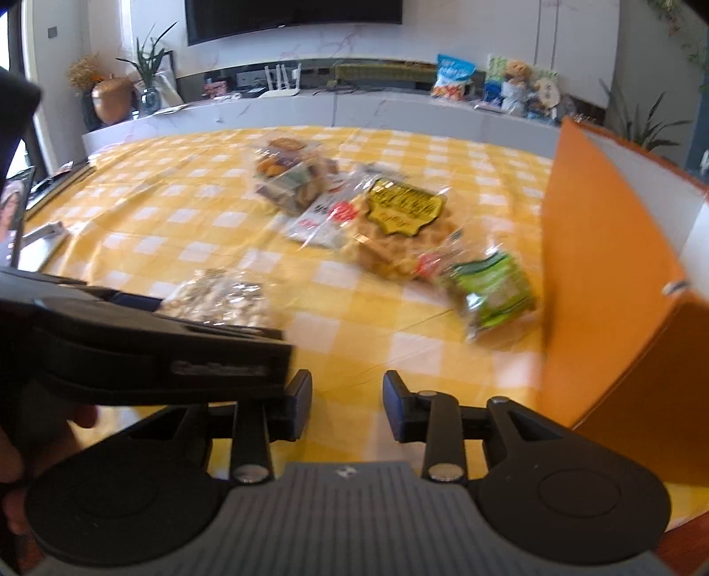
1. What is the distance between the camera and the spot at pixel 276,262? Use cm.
Approximately 24.6 centimeters.
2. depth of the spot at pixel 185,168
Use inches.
Around 16.4 inches.
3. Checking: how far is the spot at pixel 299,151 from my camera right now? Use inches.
Depth: 10.9 inches.
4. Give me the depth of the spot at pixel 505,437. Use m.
It's roughly 0.065 meters from the lens.
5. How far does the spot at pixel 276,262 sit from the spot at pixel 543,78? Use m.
It comes to 1.728 meters.
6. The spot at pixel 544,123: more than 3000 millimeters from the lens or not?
Nope
